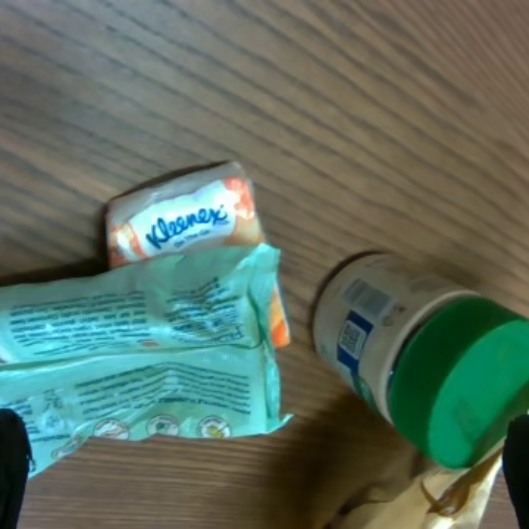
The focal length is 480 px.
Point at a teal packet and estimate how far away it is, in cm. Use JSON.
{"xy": [125, 353], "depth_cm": 15.4}
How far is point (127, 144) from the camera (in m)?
0.171
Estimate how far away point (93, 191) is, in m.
0.171
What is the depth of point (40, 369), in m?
0.152
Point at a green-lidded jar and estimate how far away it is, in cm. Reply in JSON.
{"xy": [438, 354], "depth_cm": 17.1}
